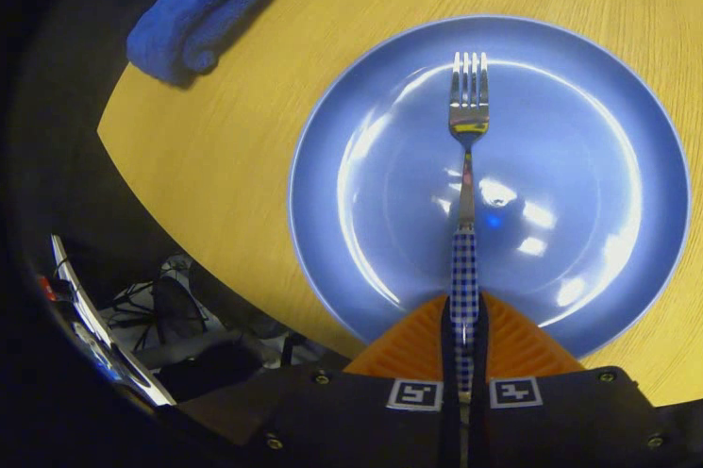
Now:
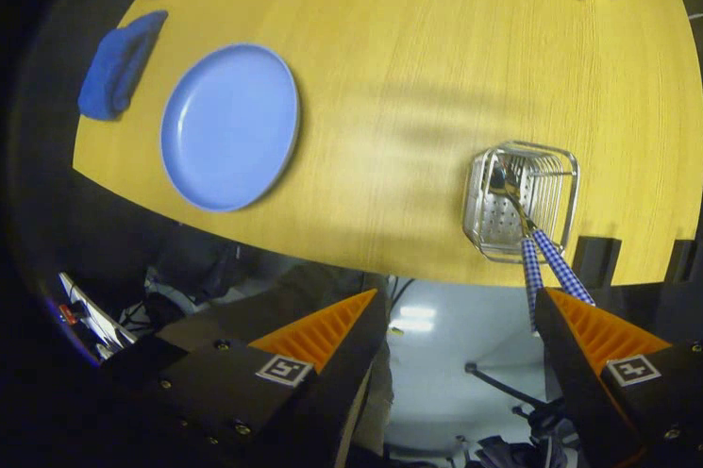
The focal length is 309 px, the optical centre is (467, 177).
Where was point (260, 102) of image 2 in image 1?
[577, 154]
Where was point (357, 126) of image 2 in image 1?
out of view
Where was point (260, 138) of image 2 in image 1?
[569, 230]
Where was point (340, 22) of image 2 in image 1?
[680, 58]
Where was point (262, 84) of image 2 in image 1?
[583, 118]
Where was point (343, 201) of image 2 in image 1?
[665, 346]
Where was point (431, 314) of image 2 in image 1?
hidden
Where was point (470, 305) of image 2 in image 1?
hidden
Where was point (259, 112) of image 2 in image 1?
[571, 174]
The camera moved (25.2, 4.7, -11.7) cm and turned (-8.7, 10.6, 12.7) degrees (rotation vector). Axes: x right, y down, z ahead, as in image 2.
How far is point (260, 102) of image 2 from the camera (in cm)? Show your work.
In image 1: (577, 154)
Lens distortion: too large to triangulate
Depth ≈ 27.9 cm
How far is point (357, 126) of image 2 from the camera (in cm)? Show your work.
In image 1: out of view, so can't triangulate
Depth ≈ 30.5 cm
